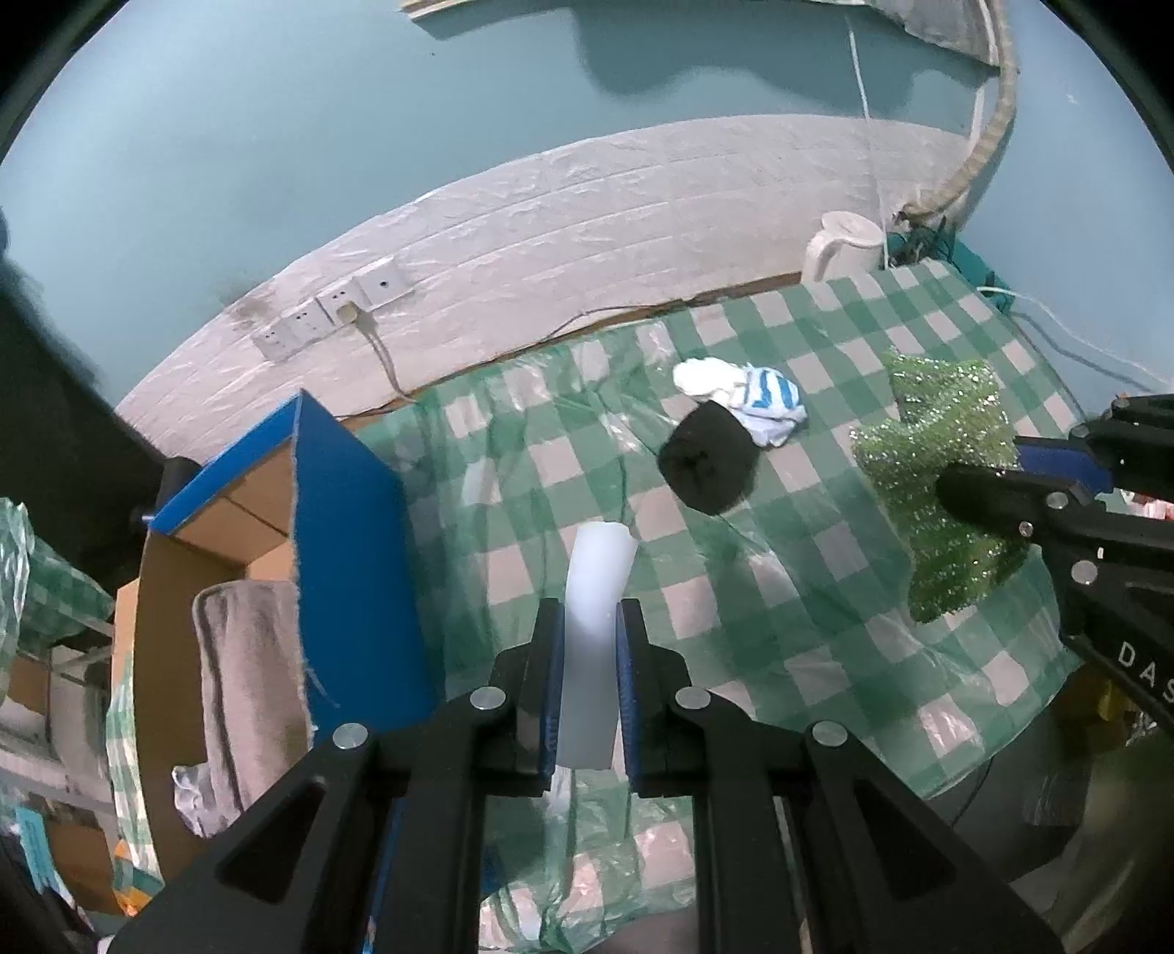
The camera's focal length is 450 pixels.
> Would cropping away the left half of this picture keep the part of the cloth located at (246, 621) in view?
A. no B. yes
A. no
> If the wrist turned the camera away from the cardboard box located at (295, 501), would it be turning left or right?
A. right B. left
A. right
